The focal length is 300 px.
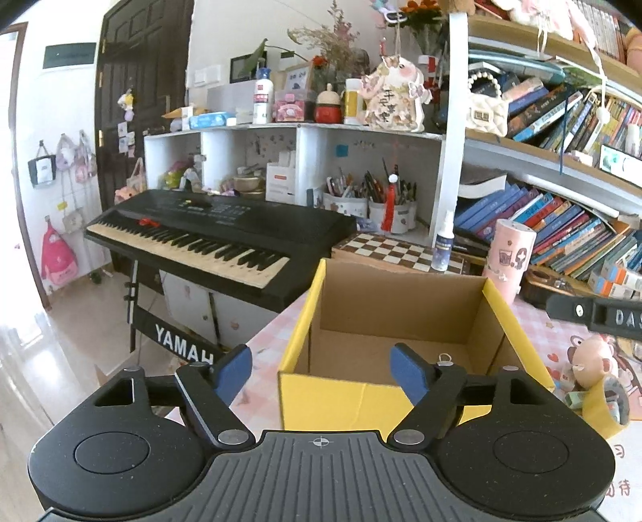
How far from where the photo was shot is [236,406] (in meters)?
0.30

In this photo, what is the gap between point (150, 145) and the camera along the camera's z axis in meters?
1.03

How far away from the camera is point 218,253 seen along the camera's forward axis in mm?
623

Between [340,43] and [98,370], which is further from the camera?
[98,370]

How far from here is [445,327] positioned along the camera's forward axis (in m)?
0.40

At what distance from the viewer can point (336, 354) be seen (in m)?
0.39

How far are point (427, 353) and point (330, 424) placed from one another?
8.70 inches

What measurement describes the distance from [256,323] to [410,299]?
0.83 m

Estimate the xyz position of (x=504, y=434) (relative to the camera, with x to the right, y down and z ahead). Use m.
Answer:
(0.042, 0.037, 0.054)

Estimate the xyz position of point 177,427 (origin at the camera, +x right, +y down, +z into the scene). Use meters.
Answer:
(-0.035, 0.036, 0.059)

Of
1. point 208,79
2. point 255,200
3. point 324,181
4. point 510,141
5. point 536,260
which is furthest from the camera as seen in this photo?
point 208,79

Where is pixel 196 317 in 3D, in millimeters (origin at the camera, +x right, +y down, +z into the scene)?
(-563, 182, 1244)

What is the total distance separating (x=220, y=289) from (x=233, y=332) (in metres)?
0.68

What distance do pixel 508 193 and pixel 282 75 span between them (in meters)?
0.83

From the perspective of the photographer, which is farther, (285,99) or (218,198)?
(218,198)

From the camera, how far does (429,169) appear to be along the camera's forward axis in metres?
0.83

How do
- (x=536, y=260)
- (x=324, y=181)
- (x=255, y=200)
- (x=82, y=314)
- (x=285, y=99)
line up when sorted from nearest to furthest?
(x=536, y=260), (x=285, y=99), (x=255, y=200), (x=324, y=181), (x=82, y=314)

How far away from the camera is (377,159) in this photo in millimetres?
899

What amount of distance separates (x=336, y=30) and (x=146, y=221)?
2.606ft

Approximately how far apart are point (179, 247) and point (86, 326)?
1.40m

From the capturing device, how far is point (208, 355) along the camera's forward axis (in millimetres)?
901

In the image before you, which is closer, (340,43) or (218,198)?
(340,43)

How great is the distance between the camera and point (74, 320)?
1448 mm
